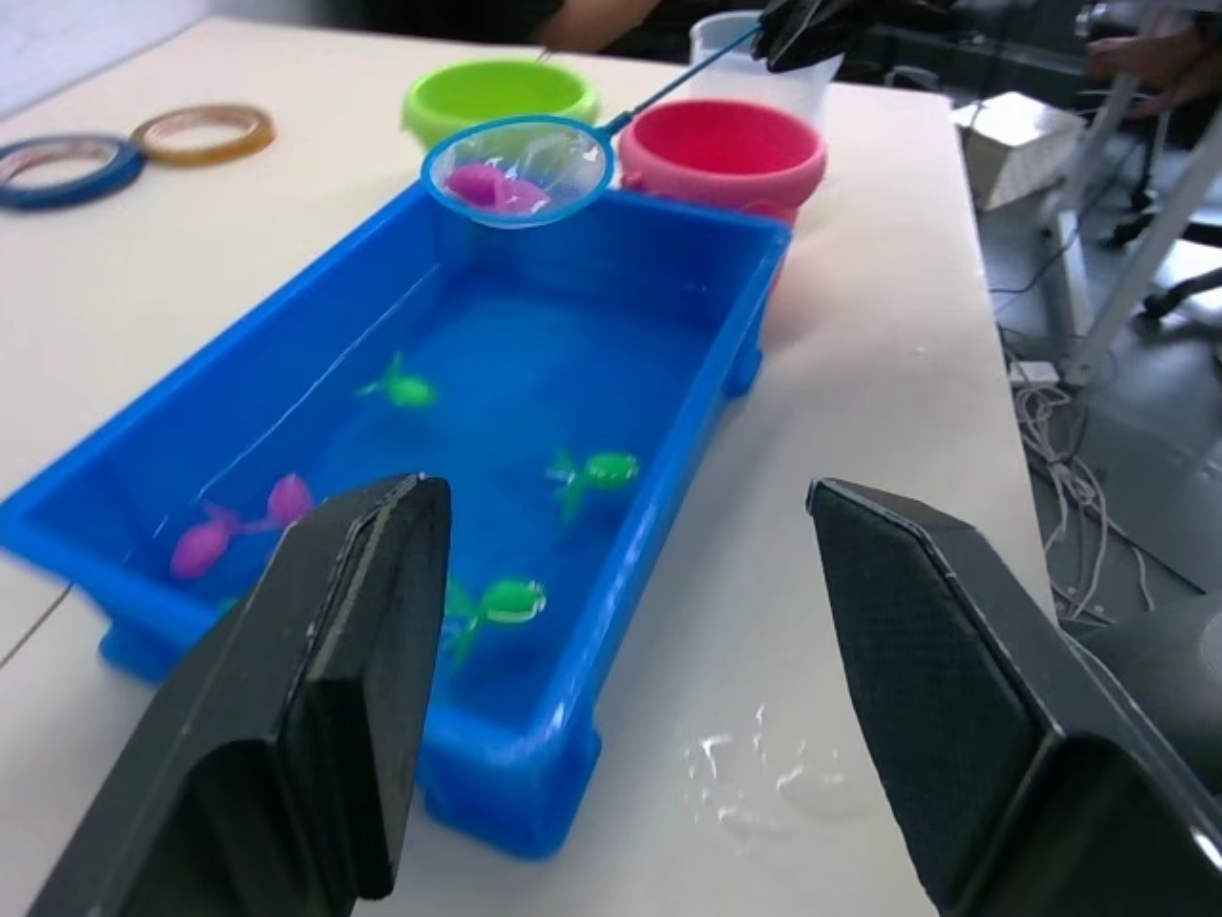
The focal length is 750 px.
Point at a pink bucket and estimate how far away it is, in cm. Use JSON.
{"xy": [728, 153], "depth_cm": 44.8}
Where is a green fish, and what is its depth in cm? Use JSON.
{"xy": [405, 390], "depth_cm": 36.2}
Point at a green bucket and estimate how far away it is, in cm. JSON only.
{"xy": [461, 96], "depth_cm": 48.2}
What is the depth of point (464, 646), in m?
0.273
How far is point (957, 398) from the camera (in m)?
0.406
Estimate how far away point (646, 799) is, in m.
0.248
